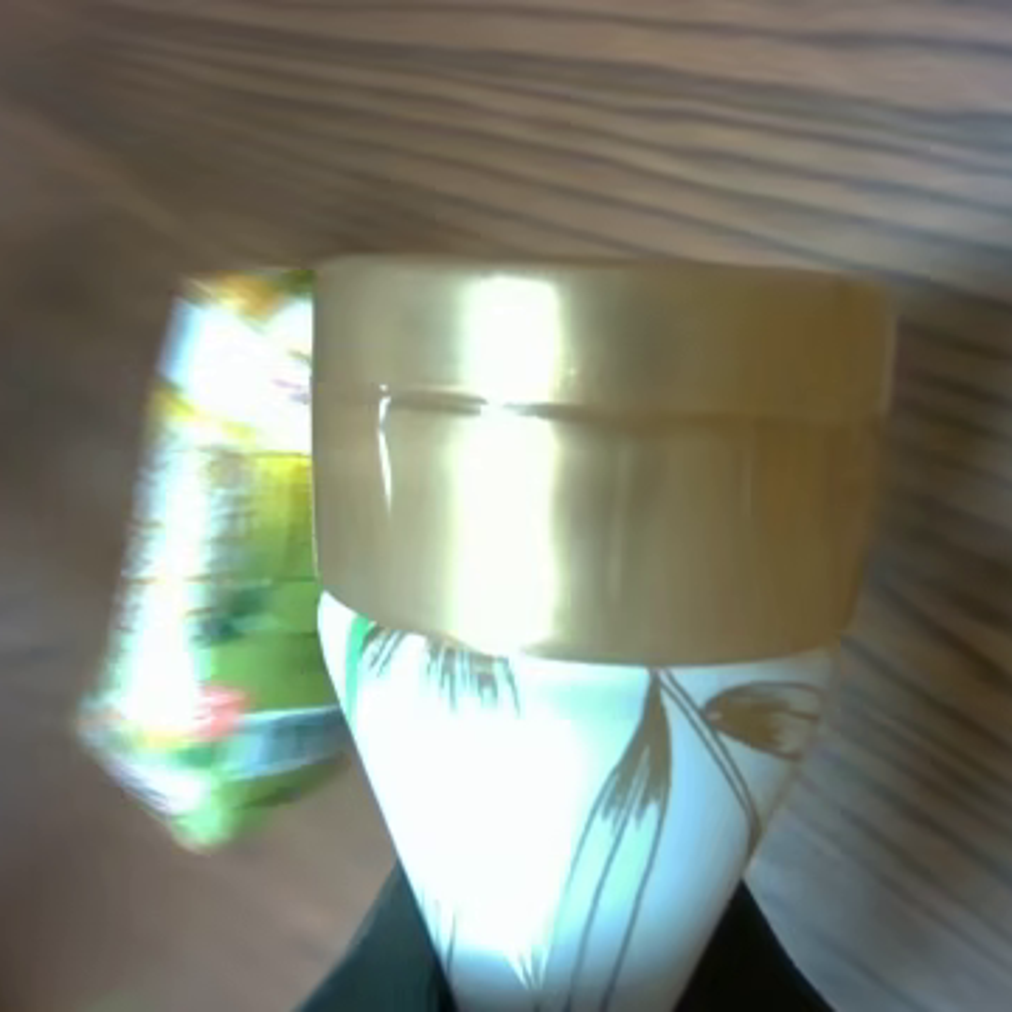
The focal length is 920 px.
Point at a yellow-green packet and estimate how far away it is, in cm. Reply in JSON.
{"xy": [212, 721], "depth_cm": 20.8}
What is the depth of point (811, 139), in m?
0.169
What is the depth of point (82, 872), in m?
0.319
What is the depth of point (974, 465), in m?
0.161
